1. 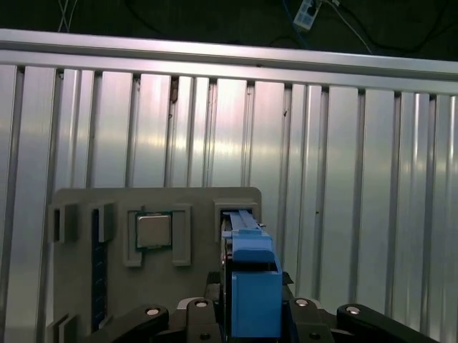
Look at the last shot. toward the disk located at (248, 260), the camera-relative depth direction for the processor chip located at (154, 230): closer
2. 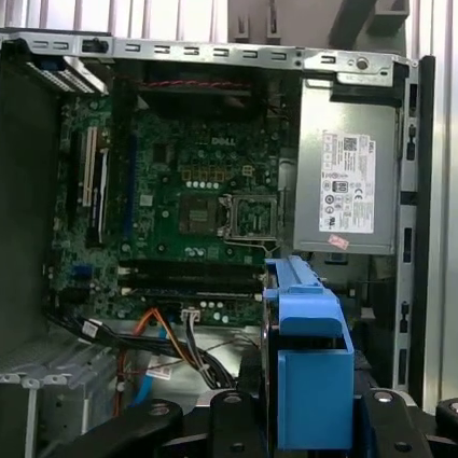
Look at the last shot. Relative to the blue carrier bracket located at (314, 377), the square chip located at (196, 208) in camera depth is farther.
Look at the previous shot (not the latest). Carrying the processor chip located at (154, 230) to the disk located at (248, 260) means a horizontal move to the right in the frame.
